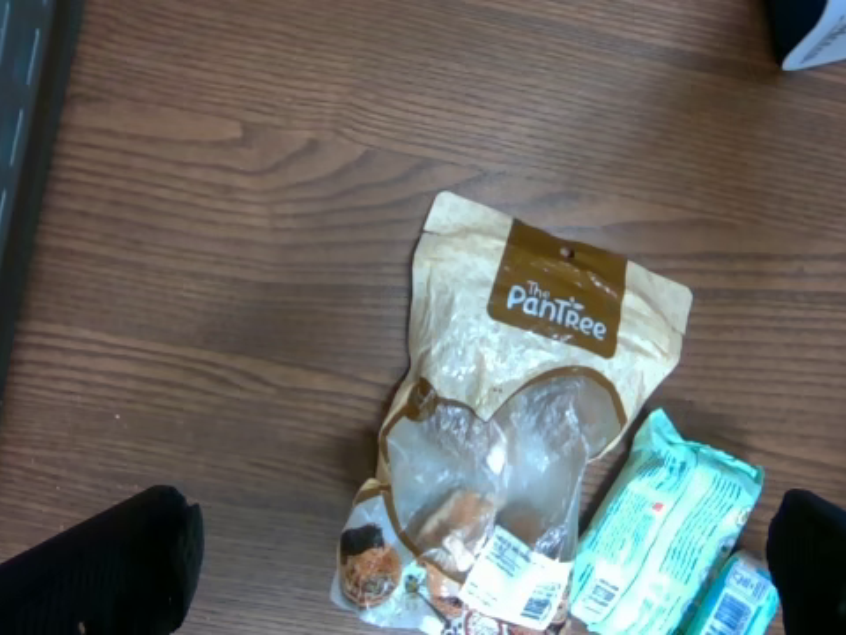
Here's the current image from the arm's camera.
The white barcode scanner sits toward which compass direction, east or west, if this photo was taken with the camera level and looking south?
West.

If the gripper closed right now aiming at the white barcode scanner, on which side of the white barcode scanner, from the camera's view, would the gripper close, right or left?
Left.

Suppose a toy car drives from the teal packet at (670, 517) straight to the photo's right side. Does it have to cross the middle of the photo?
No.

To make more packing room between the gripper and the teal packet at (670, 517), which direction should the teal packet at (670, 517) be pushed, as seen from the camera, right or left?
Right.

